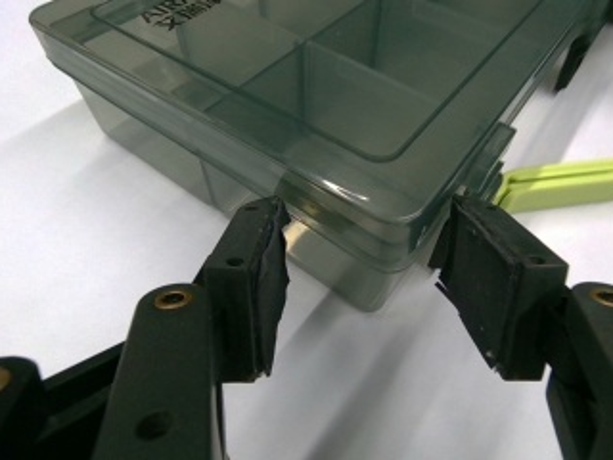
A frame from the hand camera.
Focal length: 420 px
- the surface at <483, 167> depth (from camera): 0.10 m
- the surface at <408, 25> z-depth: 0.16 m
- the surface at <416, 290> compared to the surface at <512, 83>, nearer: the surface at <512, 83>
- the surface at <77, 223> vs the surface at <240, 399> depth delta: 0.03 m
